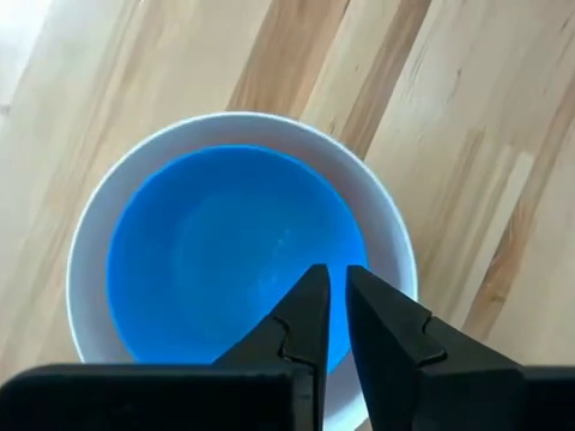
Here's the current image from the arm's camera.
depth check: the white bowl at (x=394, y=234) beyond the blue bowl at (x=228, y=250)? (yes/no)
no
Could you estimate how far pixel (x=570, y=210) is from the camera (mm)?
It's about 211 mm away.
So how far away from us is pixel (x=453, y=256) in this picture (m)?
Depth: 0.218 m.
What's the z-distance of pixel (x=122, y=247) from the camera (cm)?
Approximately 19.9 cm.
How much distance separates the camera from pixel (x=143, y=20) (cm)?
Roughly 24.5 cm.
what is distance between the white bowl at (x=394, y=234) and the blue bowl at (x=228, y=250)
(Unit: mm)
It's about 92 mm.
